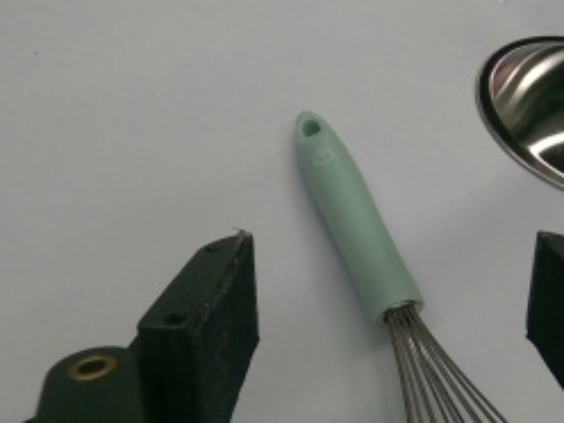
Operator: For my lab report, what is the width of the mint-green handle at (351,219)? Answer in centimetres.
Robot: 2.5
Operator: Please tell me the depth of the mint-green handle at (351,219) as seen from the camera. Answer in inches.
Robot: 8.4
